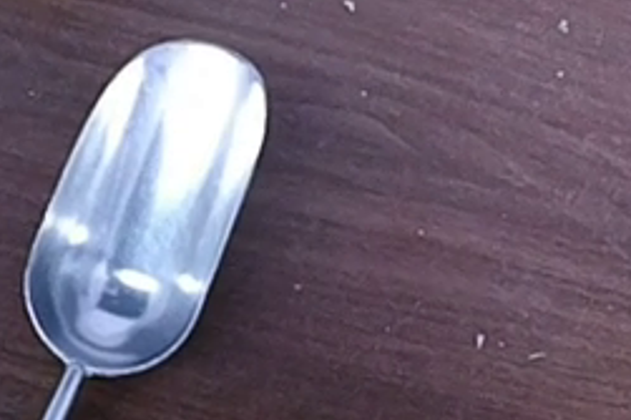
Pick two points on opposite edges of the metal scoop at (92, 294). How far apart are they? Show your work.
Actual size ~ 5.6 cm
Edges: (26, 268), (189, 334)
Size in the image = sqrt((189 - 26)**2 + (334 - 268)**2) = 176 px
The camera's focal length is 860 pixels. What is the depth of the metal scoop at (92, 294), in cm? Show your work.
Depth = focal length * actual size / size in the image = 860 * 5.6 / 176 = 27.4 cm
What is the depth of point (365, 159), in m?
0.344
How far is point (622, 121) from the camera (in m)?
0.367
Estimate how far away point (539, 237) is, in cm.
33.0
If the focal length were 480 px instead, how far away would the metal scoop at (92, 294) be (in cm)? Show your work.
Depth = focal length * actual size / size in the image = 480 * 5.6 / 176 = 15.3 cm
